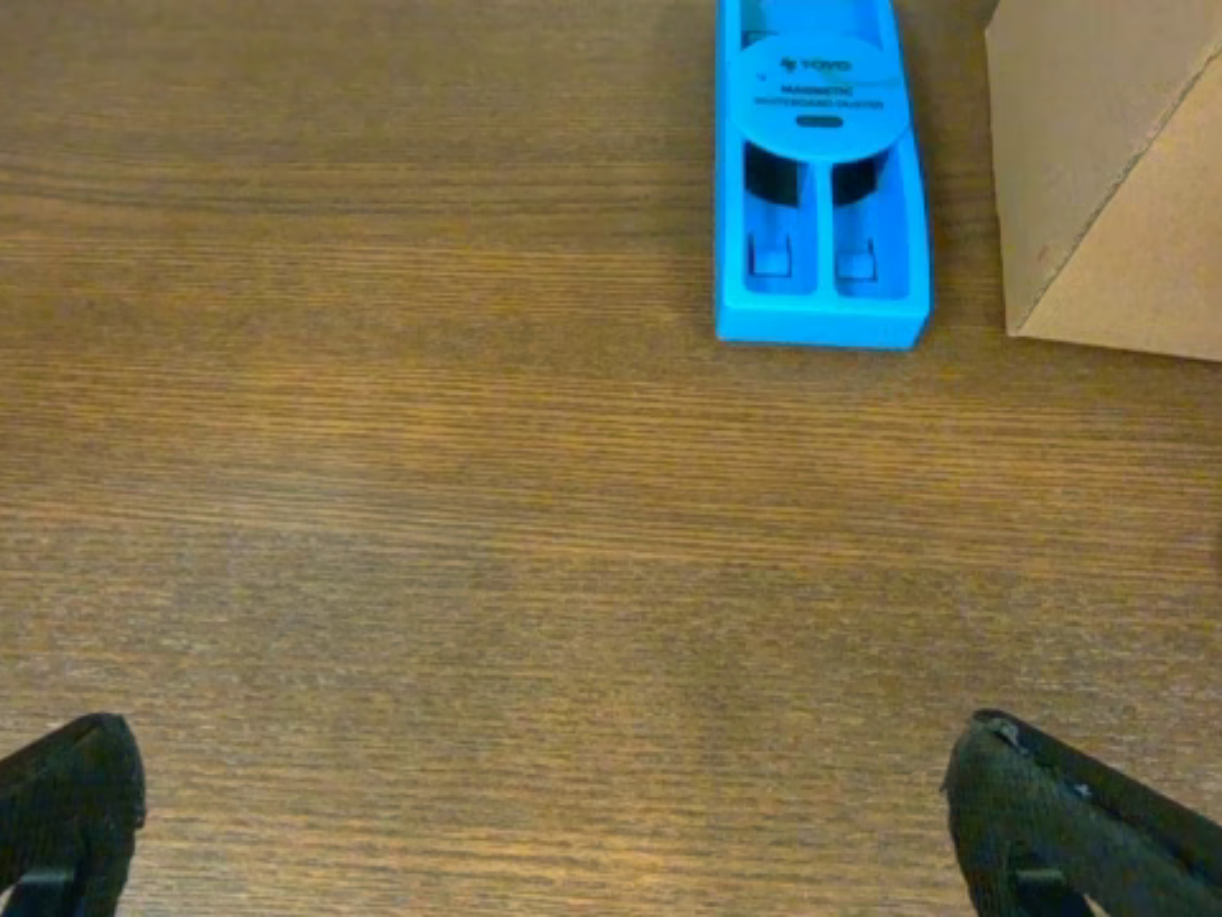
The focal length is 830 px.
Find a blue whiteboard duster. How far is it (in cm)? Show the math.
Location: (821, 192)
Edge pixels: (716, 174), (920, 174)
Apparent span = 920 - 716 = 204 px
True span ≈ 5.5 cm
Distance = focal length * true span / apparent span = 830 * 5.5 / 204 = 22.4 cm
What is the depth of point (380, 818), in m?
0.176
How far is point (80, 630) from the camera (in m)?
0.199
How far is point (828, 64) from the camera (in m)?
0.241
